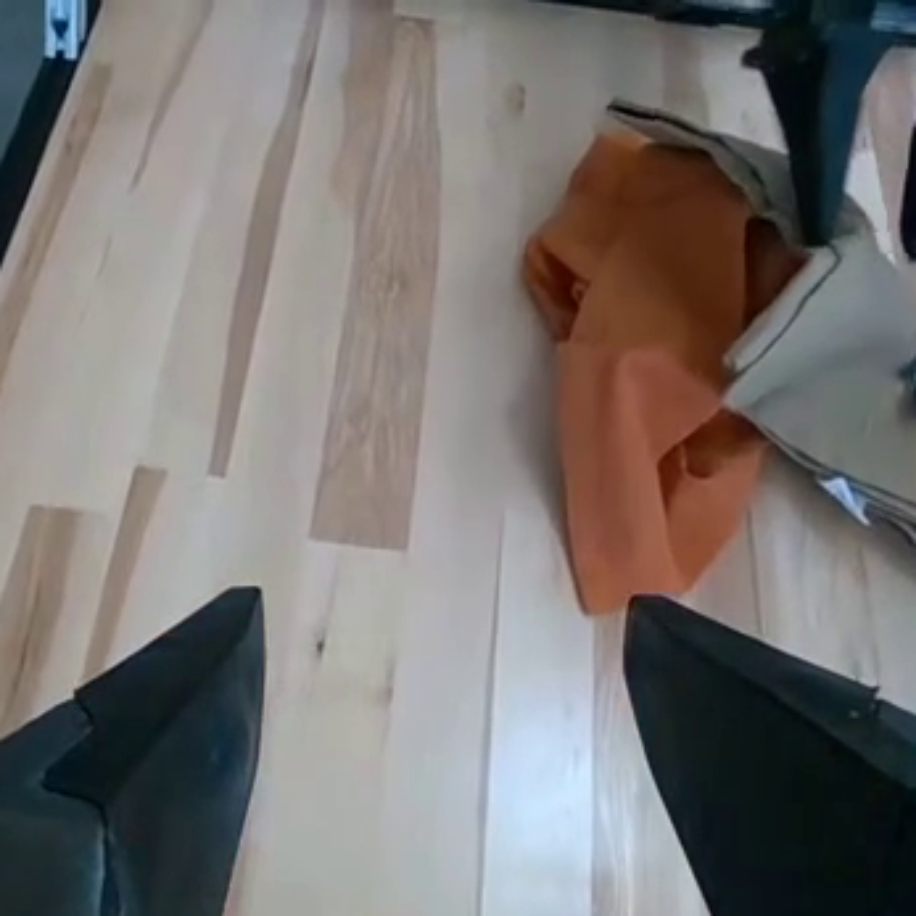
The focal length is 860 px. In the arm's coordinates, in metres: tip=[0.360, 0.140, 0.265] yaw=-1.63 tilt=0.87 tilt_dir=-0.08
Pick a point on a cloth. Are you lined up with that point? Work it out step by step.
Cloth: pixel (655, 260)
Spot straight below the gripper: (372, 847)
Offset right in the picture ≈ 0.129 m
Offset up in the picture ≈ 0.249 m
Picture right, in the arm's axes = (cos(yaw), sin(yaw)) = (cos(-1.63), sin(-1.63)) = (-0.059, -0.998)
Picture up, in the arm's axes = (-sin(yaw), cos(yaw)) = (0.998, -0.059)
Move = offset right · picture right + offset up · picture up = 0.129 · (-0.059, -0.998) + 0.249 · (0.998, -0.059) = (0.241, -0.143) m
New position = tip + move = (0.360, 0.140) + (0.241, -0.143) = (0.601, -0.003) m
Length of the move = √(0.241² + (-0.143)²) = 0.280 m
Lined up (within 0.02 m)? 0.280 ≥ 0.02, so no
